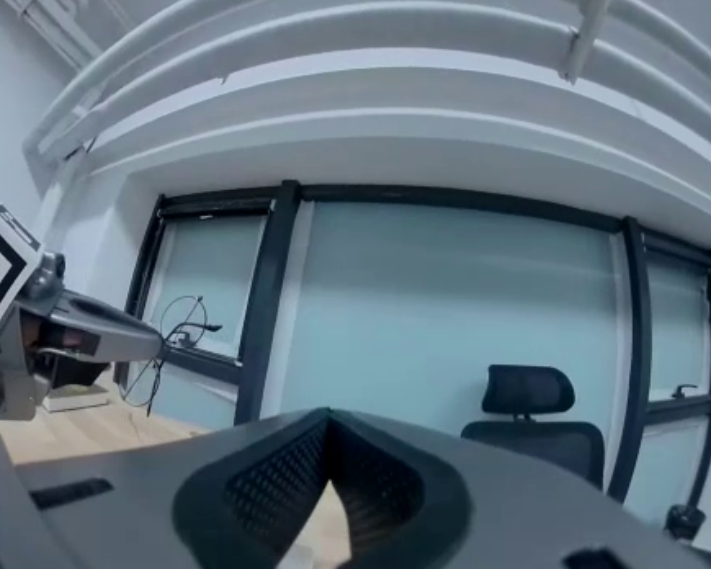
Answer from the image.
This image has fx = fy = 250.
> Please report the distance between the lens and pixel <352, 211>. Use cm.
108.6
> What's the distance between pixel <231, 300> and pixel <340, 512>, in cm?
96.6
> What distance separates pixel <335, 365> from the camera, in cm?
93.9
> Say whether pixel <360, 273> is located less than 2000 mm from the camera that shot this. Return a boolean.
True
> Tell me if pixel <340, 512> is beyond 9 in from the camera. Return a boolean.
True
